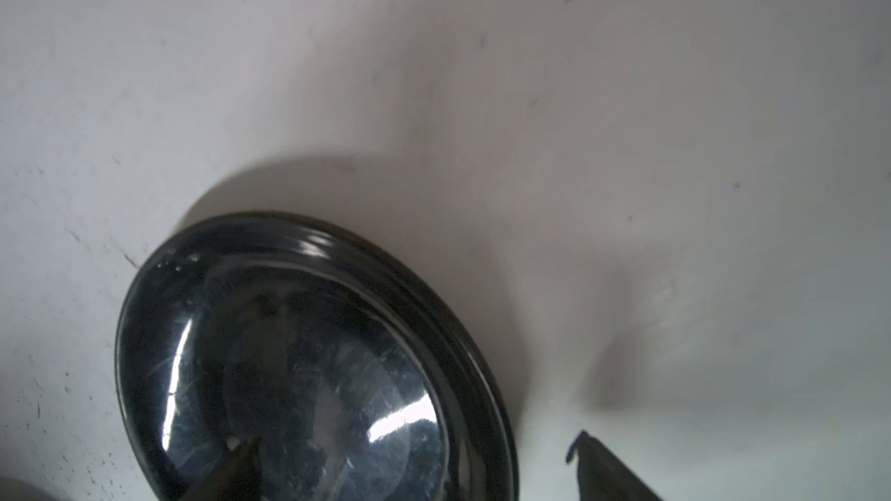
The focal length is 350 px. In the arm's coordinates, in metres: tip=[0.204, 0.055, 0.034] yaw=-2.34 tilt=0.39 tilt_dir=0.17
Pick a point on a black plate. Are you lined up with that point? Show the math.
Black plate: pixel (311, 382)
Spot straight below the gripper: (437, 417)
Gap right in the picture ≈ -0.046 m
Gap up in the picture ≈ 0.001 m
Picture right, in the arm's axes = (cos(yaw), sin(yaw)) = (cos(-2.34), sin(-2.34)) = (-0.696, -0.718)
Picture up, in the arm's axes = (-sin(yaw), cos(yaw)) = (0.718, -0.696)
Move = gap right × picture right + gap up × picture up = -0.046 × (-0.696, -0.718) + 0.001 × (0.718, -0.696) = (0.033, 0.032) m
Target = tip + move = (0.204, 0.055) + (0.033, 0.032) = (0.237, 0.087) m
Distance to move = √(0.033² + 0.032²) = 0.046 m
Lined up (within 0.02 m)? 0.046 ≥ 0.02, so no
